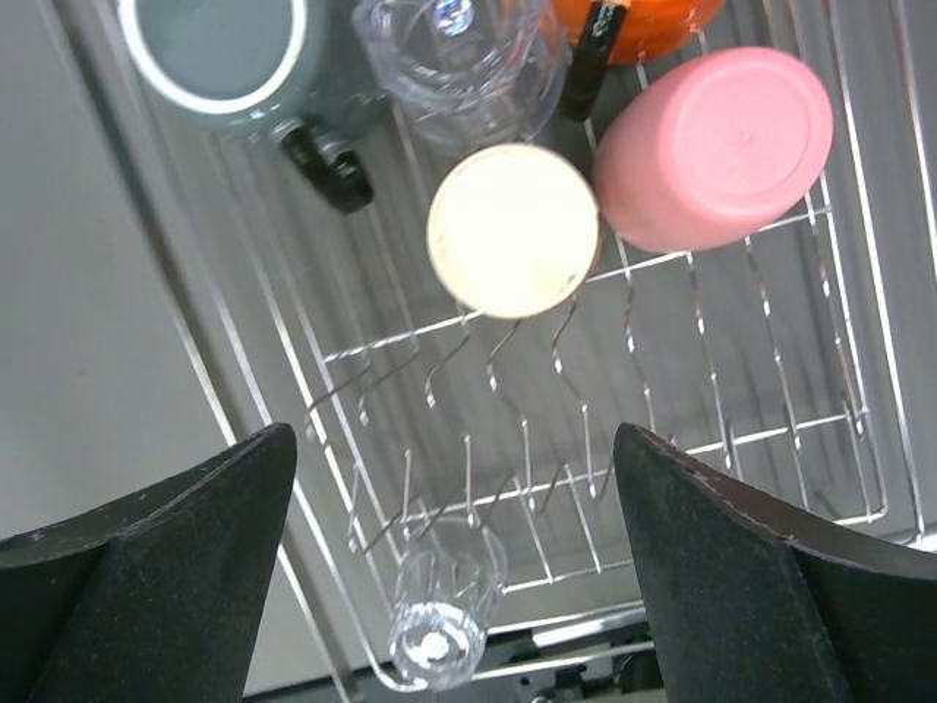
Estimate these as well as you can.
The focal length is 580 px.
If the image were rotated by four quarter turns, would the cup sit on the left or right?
right

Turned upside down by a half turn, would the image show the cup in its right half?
no

